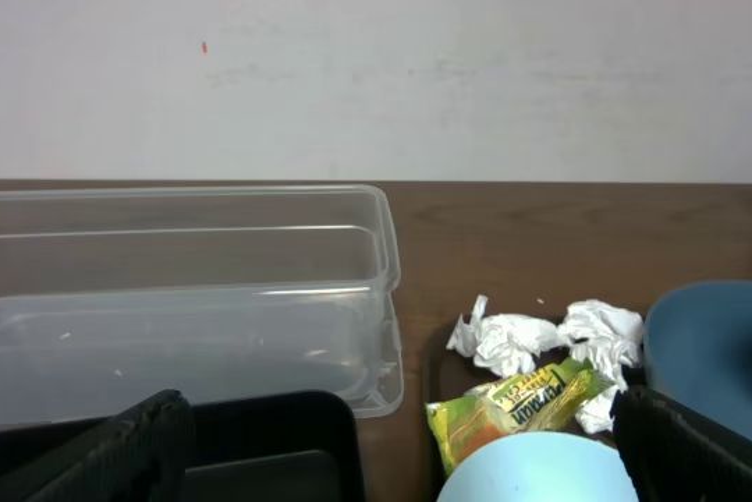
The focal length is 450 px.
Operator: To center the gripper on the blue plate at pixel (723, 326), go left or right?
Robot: I'd say right.
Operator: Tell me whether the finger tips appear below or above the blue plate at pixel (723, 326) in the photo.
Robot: The finger tips appear below the blue plate at pixel (723, 326) in the photo.
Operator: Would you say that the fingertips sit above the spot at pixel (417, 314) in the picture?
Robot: No.
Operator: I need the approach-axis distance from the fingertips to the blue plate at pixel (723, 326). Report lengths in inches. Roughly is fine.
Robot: Close to 8in.
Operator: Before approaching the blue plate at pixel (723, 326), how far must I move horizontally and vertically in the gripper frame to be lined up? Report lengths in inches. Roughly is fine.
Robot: It's 10in to the right and 5in down.
